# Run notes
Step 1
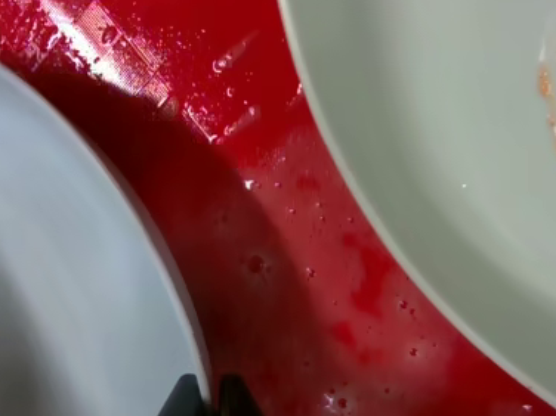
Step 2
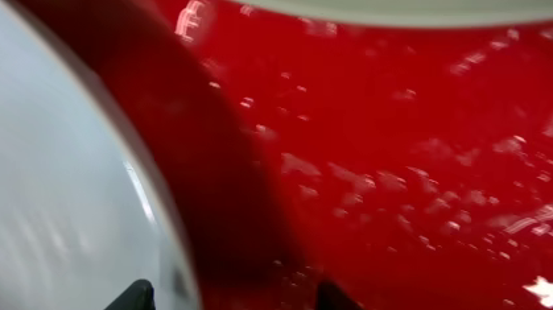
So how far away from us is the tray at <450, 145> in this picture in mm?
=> 84 mm.
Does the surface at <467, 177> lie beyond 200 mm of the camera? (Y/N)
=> N.
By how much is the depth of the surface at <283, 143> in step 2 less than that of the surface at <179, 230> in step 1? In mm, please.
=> 20 mm.
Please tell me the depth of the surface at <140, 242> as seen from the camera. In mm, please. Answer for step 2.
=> 98 mm.
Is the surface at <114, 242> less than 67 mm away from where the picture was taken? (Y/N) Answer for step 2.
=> N.
